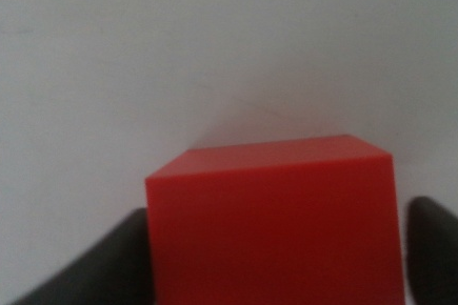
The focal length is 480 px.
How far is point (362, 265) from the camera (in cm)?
10.2
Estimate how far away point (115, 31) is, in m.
0.146
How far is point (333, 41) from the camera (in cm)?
14.7
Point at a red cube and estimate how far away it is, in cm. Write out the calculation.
Location: (273, 212)
Edge pixels: (151, 239), (397, 219)
Span in the image = sqrt((397 - 151)^2 + (239 - 219)^2) = 247 px
Actual span: about 5.3 cm
Depth = focal length * actual span / span in the image = 480 * 5.3 / 247 = 10.3 cm
